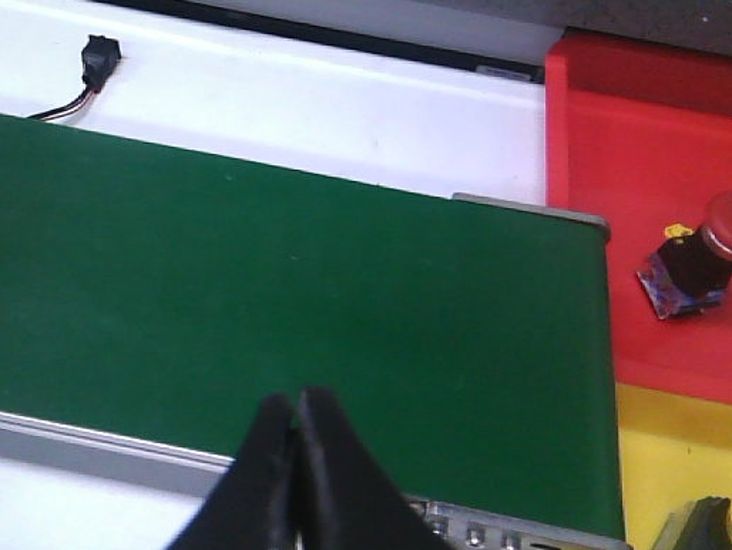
**Lateral offset, tool tip to the red button?
A: 207 mm left
B: 207 mm right**
B

**to reach the yellow plastic tray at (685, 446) do the jaws go right?
A: Yes
B: No**
A

**how far till the fingertips are even with the yellow plastic tray
A: 206 mm
B: 107 mm
C: 55 mm**
A

**The red button: how far in front of the fingers, along the direction the hand points?
A: 230 mm
B: 157 mm**
A

